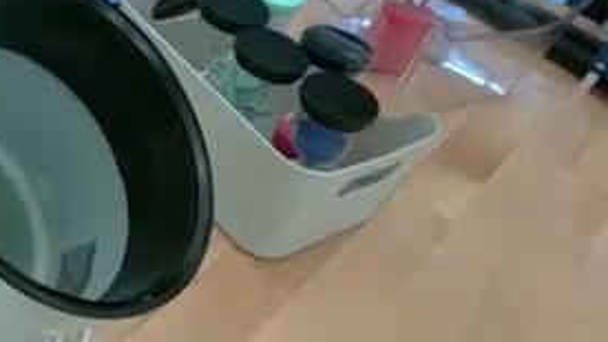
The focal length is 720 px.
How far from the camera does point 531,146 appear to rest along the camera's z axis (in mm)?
676

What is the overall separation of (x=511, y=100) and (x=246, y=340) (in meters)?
0.438

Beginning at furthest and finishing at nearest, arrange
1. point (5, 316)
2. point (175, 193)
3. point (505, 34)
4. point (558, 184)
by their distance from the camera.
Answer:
point (505, 34), point (558, 184), point (175, 193), point (5, 316)

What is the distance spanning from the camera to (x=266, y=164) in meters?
0.390

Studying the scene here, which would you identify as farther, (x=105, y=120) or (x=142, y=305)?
(x=105, y=120)

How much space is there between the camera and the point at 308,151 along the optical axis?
41.2 centimetres

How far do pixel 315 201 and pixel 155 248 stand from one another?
0.584 ft

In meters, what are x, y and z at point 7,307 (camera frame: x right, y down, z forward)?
(-0.080, 0.036, 0.181)

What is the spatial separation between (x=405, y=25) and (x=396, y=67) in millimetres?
39

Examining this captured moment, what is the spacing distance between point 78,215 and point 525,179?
0.443 meters

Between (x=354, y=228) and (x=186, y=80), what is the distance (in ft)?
0.525

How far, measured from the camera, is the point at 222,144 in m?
0.408

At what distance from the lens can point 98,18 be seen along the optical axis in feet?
0.770

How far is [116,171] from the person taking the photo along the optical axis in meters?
0.263

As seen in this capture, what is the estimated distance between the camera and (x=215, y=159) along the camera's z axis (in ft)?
1.373

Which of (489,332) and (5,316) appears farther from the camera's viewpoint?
(489,332)

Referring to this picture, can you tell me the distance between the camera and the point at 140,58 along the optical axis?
0.243 meters

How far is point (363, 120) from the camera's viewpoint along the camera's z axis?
0.407 m

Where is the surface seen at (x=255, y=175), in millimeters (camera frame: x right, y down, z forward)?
(-28, 3, 399)

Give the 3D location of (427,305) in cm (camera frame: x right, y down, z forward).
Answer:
(7.7, 8.7, 46.8)

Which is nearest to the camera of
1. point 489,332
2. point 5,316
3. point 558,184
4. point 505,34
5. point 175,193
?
point 5,316

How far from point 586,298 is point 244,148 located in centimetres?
28.9

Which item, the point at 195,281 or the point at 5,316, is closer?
the point at 5,316
